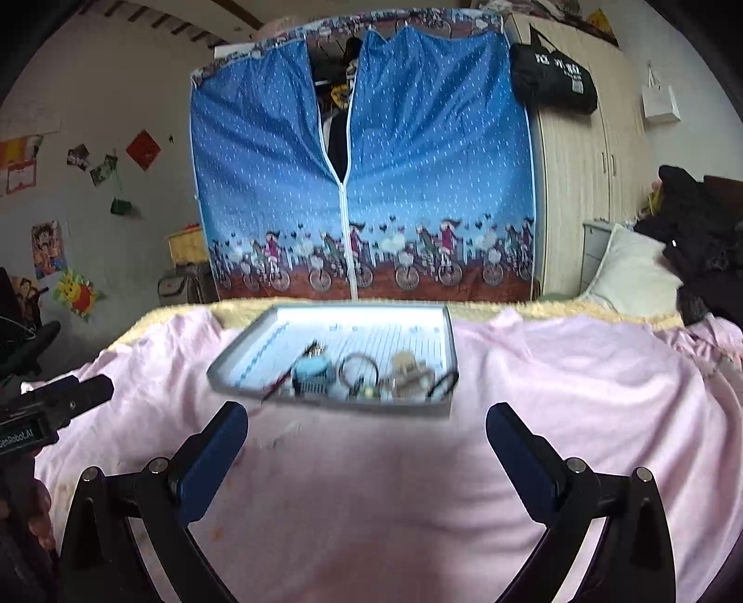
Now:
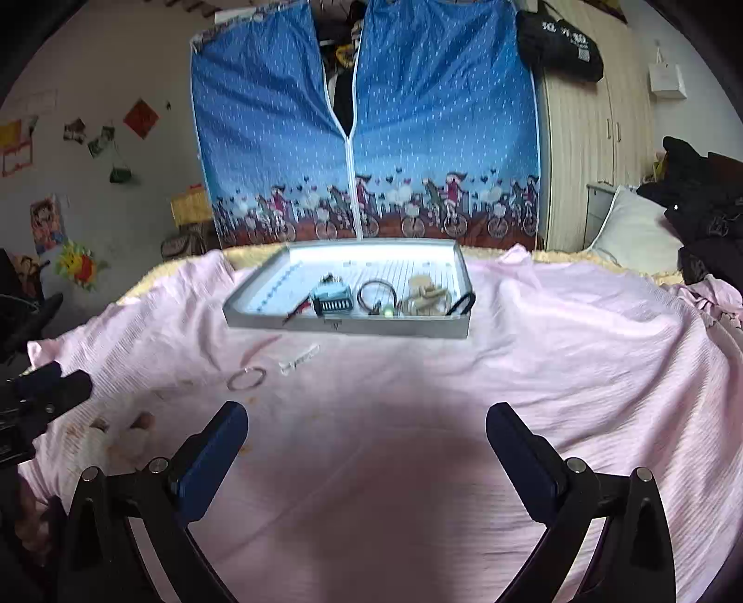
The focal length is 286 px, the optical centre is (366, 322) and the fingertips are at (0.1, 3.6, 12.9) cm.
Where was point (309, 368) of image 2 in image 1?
[288, 450]
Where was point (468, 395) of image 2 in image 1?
[447, 485]
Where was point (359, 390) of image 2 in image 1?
[336, 477]
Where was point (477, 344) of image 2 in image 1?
[459, 424]
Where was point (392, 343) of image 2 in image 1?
[371, 426]
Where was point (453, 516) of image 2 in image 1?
out of view
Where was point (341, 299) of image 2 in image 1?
[319, 381]
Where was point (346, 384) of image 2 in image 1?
[324, 470]
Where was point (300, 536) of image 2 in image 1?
out of view
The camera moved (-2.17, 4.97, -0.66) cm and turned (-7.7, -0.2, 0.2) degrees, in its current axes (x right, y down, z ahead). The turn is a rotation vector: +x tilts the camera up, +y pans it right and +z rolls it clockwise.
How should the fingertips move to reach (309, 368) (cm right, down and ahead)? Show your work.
In image 1: (288, 450)
Lens distortion: too large to triangulate
Estimated depth ≈ 30.6 cm
Right of the camera = (x - centre x) · depth / focal length = (309 - 366) · 30.6 / 286 = -6.1 cm
Down from the camera = (y - centre y) · depth / focal length = (368 - 322) · 30.6 / 286 = 4.9 cm
From the fingertips = (right, down, depth) - fingertips = (-6.1, 4.9, 30.6) - (0.1, 3.6, 12.9) = (-6.2, 1.3, 17.7) cm
Would closing now pinch that exact spot? no
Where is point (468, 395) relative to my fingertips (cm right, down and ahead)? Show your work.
In image 1: (447, 485)
Lens distortion: too large to triangulate
Estimated depth ≈ 24.4 cm
Right of the camera ≈ 9.3 cm
Down from the camera ≈ 6.6 cm
From the fingertips = (right, down, depth) - fingertips = (9.3, 6.6, 24.4) - (0.1, 3.6, 12.9) = (9.2, 3.0, 11.5) cm
Would closing now pinch that exact spot? no
